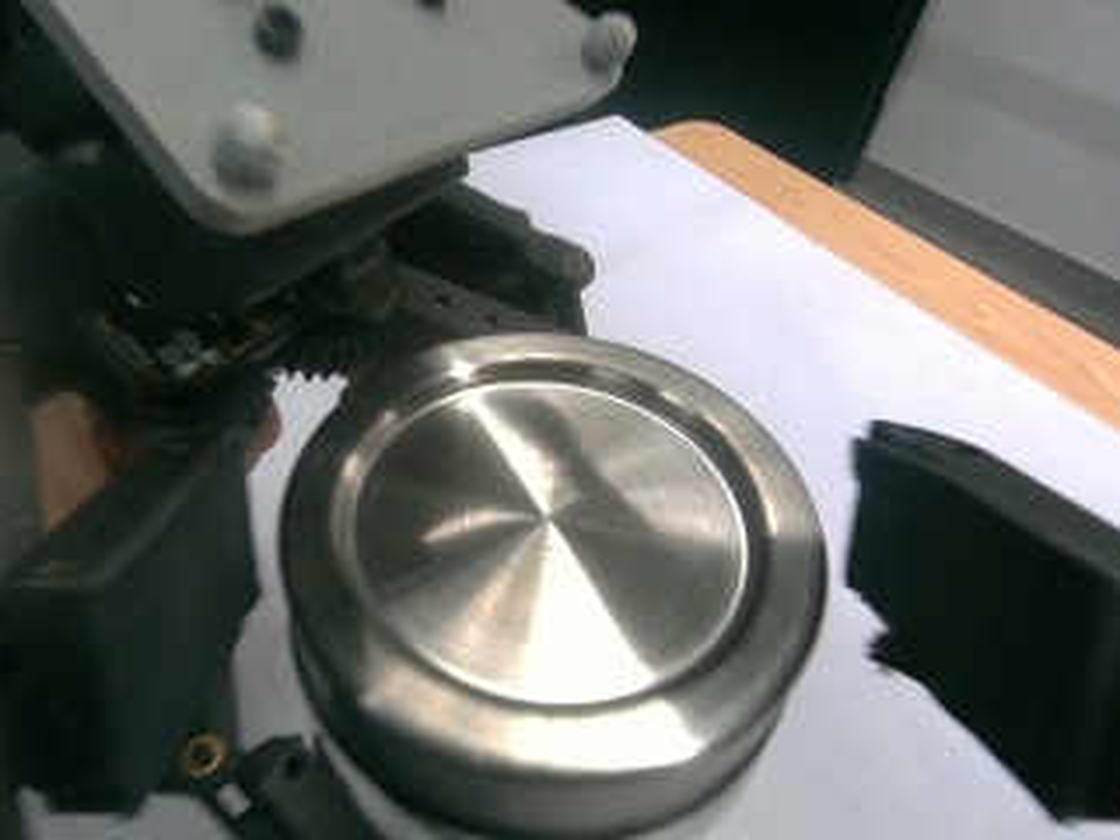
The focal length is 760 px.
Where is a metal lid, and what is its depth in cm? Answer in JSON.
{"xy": [551, 544], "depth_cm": 8.6}
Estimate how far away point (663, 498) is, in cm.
9.1
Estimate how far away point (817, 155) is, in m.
1.69
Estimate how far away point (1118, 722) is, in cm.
7.5
